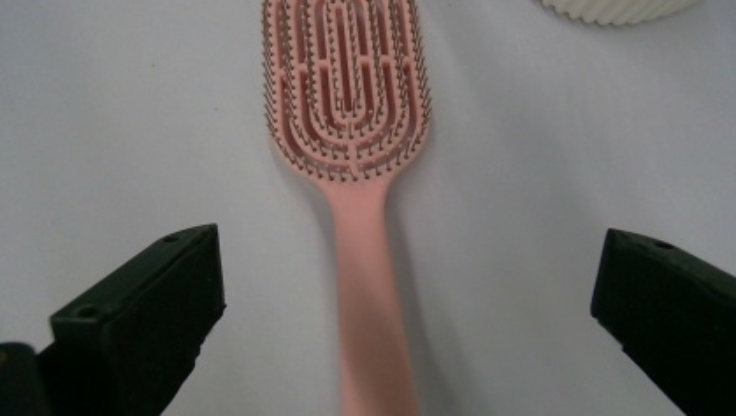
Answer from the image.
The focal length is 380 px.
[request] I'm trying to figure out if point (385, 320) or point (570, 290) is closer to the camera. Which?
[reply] point (385, 320)
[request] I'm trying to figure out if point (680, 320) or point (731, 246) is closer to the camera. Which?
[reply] point (680, 320)
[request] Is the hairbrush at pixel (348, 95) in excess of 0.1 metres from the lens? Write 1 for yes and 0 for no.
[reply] 1
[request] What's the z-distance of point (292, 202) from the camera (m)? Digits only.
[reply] 0.173
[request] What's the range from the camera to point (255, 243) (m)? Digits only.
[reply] 0.170
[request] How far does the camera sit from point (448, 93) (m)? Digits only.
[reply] 0.183
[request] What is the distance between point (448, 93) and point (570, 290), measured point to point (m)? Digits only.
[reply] 0.105
